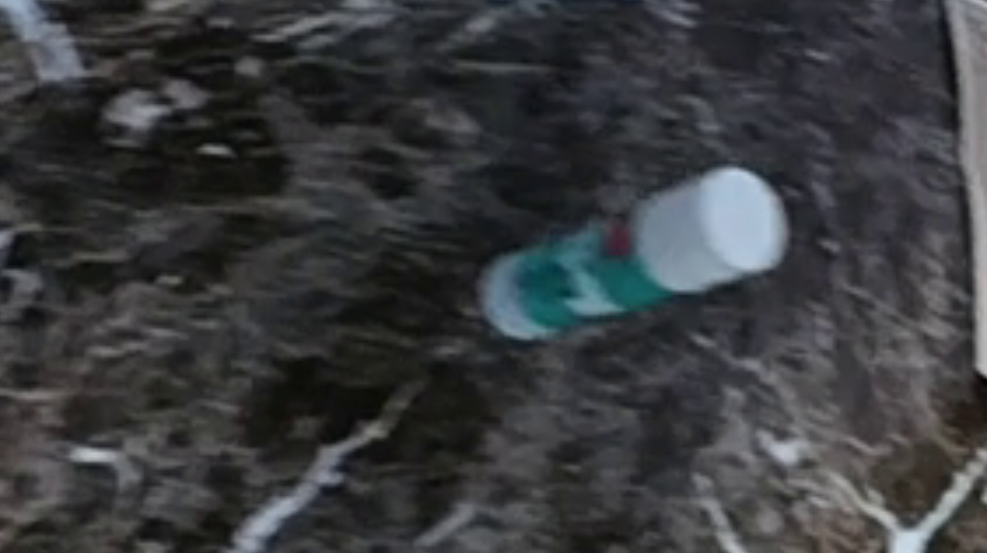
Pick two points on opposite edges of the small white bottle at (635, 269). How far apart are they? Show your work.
Real span: about 2.2 cm
Edges: (618, 218), (648, 307)
Span in the image = sqrt((648 - 618)^2 + (307 - 218)^2) = 94 px
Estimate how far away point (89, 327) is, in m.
0.263
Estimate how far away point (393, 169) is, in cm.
32.1
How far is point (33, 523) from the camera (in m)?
0.243
